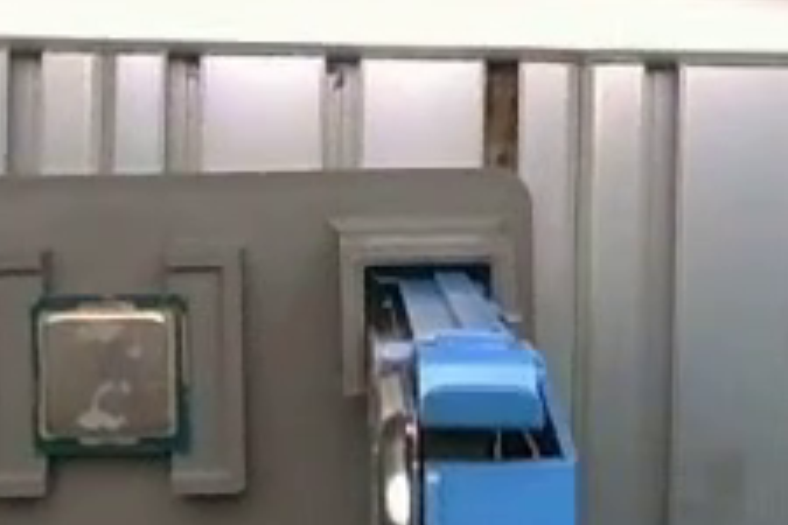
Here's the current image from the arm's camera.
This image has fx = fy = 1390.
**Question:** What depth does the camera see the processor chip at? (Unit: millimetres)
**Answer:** ~326 mm

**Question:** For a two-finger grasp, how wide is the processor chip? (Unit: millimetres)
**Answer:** ~34 mm

